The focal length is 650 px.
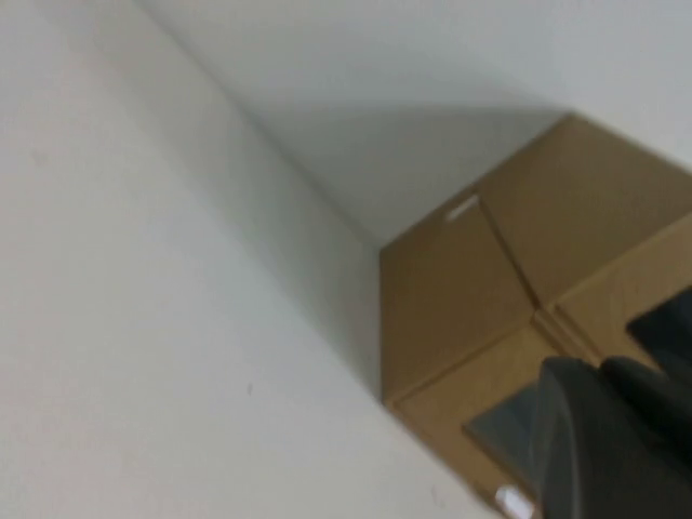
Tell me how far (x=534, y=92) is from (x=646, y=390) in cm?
65.0

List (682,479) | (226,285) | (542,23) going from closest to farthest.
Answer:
(682,479) < (226,285) < (542,23)

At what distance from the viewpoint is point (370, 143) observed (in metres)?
0.729

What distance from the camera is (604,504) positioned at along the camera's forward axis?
0.233 ft

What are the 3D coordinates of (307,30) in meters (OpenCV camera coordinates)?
(-0.032, -0.242, 0.672)

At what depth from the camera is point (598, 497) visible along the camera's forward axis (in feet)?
0.238

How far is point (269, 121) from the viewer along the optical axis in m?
0.719

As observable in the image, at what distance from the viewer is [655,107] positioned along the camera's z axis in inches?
27.79

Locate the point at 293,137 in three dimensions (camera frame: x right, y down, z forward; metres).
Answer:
(-0.050, -0.145, 0.728)

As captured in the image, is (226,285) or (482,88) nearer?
(226,285)

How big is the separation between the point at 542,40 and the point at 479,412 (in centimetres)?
39.0

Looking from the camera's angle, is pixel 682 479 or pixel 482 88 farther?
pixel 482 88

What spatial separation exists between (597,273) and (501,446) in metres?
0.165

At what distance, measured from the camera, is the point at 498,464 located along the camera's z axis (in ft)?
1.762

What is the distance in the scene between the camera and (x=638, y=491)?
0.074m

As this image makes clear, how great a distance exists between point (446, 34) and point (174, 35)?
277mm

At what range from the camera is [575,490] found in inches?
3.13

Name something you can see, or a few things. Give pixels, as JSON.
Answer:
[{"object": "boxes", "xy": [454, 293]}]
